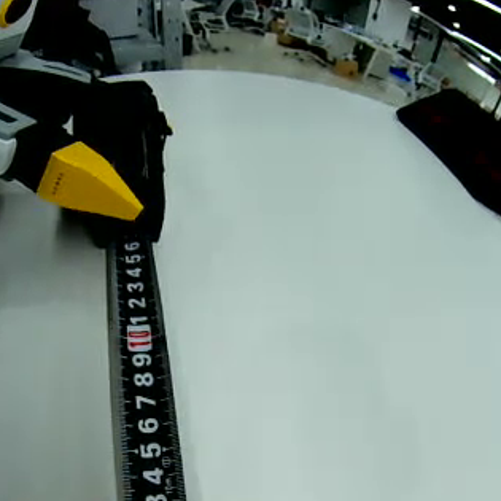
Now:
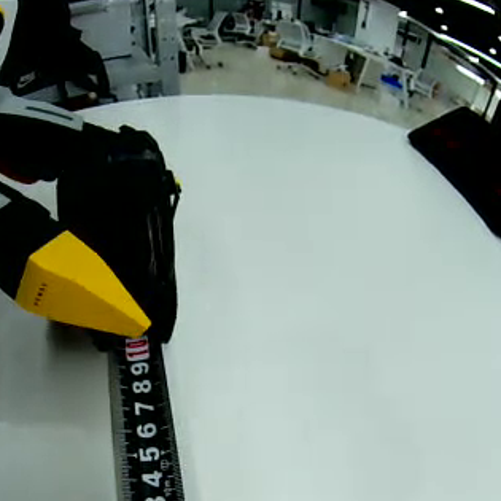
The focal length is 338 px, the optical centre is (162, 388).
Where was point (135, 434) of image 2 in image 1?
[127, 294]
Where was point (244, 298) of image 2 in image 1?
[227, 217]
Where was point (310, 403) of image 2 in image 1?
[284, 295]
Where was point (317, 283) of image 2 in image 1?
[293, 211]
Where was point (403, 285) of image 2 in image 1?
[374, 220]
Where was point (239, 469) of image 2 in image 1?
[218, 341]
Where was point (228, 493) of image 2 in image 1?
[208, 360]
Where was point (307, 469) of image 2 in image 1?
[281, 346]
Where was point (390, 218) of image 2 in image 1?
[367, 172]
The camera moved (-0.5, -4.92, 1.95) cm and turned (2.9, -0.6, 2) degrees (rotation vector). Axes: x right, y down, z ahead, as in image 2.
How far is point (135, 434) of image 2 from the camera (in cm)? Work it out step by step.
In image 1: (127, 294)
Lens distortion: small
Without the rotation = (127, 294) rotated by (-2.9, 0.6, -2) degrees = (128, 313)
Shift in y = 313 - 434 = -121 px
Pixels from centre = 313 - 388 = -75 px
Depth = (focal length * move down - pixels from centre * move ahead) / shift = (338 * (-4.92) - (-75) * 1.95) / (-121) = (-1662.96 - (-146.25)) / (-121) = -1516.71 / (-121) = 12.5 cm
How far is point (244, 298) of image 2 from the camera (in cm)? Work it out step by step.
In image 1: (227, 217)
Lens distortion: too large to triangulate
Depth by eye ~ 17.1 cm
